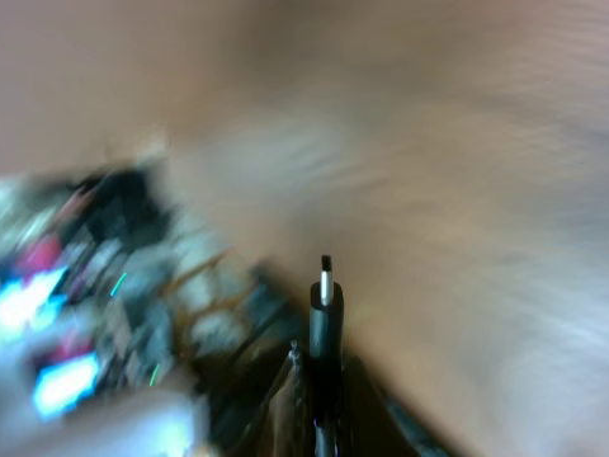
Q: How far away from the viewer does the spot at (275,113) sit?
A. 24.4 inches
B. 16.5 inches
A: B
Q: Could you figure out which of the spot at (478,81) and the spot at (476,437) is farther away?
A. the spot at (478,81)
B. the spot at (476,437)
A: B
Q: Is the separation between the spot at (130,409) and the camera under 8 inches?
A. No
B. Yes
A: A
Q: How do the spot at (412,334) and the spot at (515,135) compare, which is closer to the camera?
A. the spot at (412,334)
B. the spot at (515,135)
A: B
Q: Report the depth value at the spot at (525,189).
A. 16.6 inches
B. 31.1 inches
C. 8.9 inches
A: C
